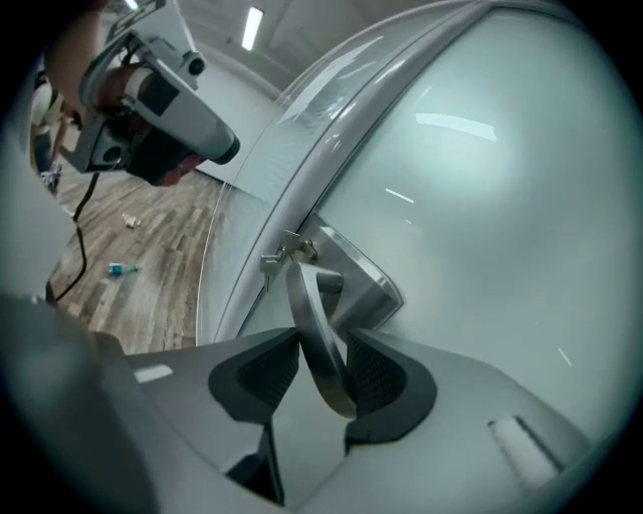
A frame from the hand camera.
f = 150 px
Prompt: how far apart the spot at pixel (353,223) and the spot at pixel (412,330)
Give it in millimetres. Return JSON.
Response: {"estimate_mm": 121}

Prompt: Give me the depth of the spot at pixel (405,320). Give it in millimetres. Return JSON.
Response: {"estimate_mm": 106}

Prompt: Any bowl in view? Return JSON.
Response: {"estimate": false}

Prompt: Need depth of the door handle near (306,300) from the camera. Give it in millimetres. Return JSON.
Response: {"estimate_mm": 103}

